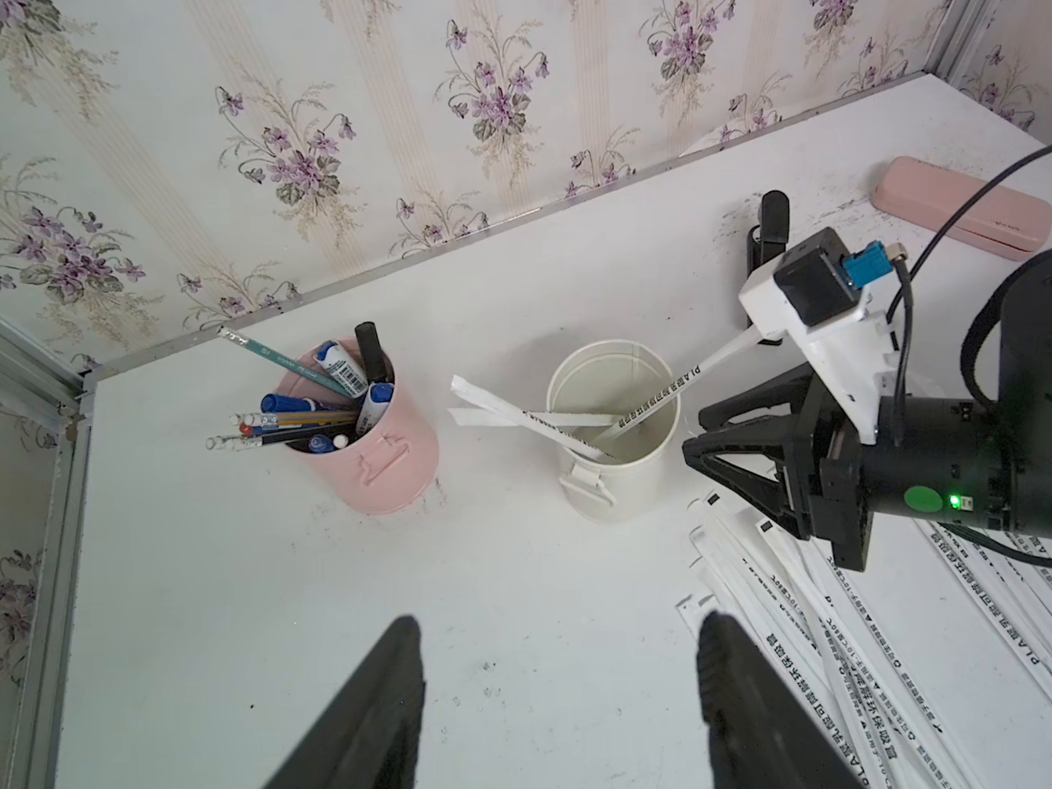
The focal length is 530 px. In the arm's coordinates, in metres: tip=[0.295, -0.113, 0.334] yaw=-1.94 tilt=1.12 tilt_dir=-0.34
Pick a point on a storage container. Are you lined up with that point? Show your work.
Storage container: pixel (614, 487)
Spot straight below the gripper: (598, 737)
Offset right in the picture ≈ 0.016 m
Offset up in the picture ≈ 0.131 m
Picture right, in the arm's axes = (cos(yaw), sin(yaw)) = (cos(-1.94), sin(-1.94)) = (-0.361, -0.933)
Picture up, in the arm's axes = (-sin(yaw), cos(yaw)) = (0.933, -0.361)
Move = offset right * picture right + offset up * picture up = 0.016 * (-0.361, -0.933) + 0.131 * (0.933, -0.361) = (0.116, -0.062) m
Goal = tip + move = (0.295, -0.113) + (0.116, -0.062) = (0.411, -0.175) m
Distance to move = sqrt(0.116^2 + (-0.062)^2) = 0.132 m
Lined up (within 0.02 m)? 0.132 >= 0.02, so no
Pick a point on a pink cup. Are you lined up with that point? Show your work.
Pink cup: pixel (389, 448)
Spot straight below the gripper: (598, 737)
Offset right in the picture ≈ -0.147 m
Offset up in the picture ≈ 0.161 m
Picture right, in the arm's axes = (cos(yaw), sin(yaw)) = (cos(-1.94), sin(-1.94)) = (-0.361, -0.933)
Picture up, in the arm's axes = (-sin(yaw), cos(yaw)) = (0.933, -0.361)
Move = offset right * picture right + offset up * picture up = -0.147 * (-0.361, -0.933) + 0.161 * (0.933, -0.361) = (0.203, 0.079) m
Goal = tip + move = (0.295, -0.113) + (0.203, 0.079) = (0.498, -0.034) m
Distance to move = sqrt(0.203^2 + 0.079^2) = 0.218 m
Lined up (within 0.02 m)? 0.218 >= 0.02, so no
